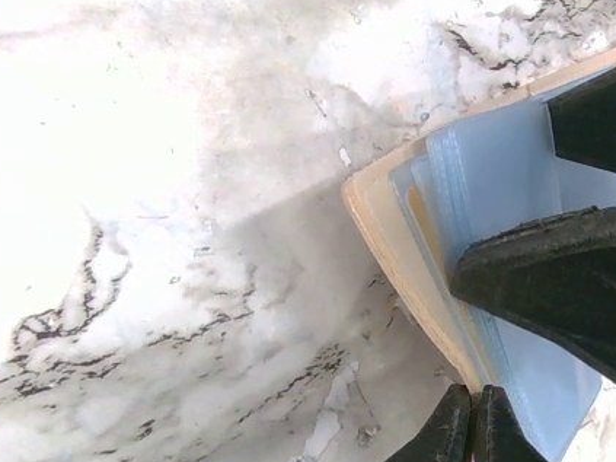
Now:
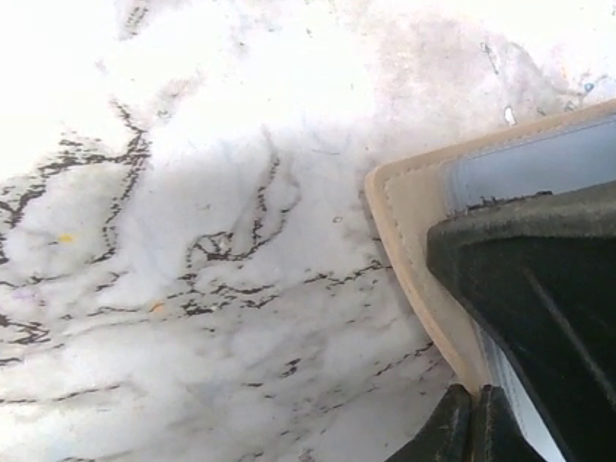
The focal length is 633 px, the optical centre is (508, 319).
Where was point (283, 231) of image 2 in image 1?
[117, 299]
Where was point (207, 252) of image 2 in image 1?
[36, 332]
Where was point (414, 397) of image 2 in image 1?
[282, 437]
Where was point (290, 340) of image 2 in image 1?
[141, 403]
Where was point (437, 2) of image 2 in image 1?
[252, 56]
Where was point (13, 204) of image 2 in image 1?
out of view
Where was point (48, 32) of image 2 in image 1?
out of view
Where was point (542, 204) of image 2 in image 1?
moved
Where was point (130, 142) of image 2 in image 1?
out of view
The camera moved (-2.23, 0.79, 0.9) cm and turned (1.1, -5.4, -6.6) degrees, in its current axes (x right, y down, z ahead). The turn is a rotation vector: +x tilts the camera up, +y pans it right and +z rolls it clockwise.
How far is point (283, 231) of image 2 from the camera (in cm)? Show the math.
Match in image 1: (117, 299)
Lens distortion: small
Corrected for the turn = (117, 299) rotated by (-1.1, 5.4, 6.6) degrees = (199, 273)
Shift in x = 199 - 283 = -84 px
Pixels from centre = 199 - 508 = -309 px
Depth = (focal length × move right - pixels from centre × move ahead) / shift = (633 × (-2.23) - (-309) × 0.9) / (-84) = (-1411.59 - (-278.1)) / (-84) = -1133.49 / (-84) = 13.5 cm
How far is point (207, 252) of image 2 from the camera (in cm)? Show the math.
Match in image 1: (36, 332)
Lens distortion: too large to triangulate
Estimated depth ≈ 12.2 cm
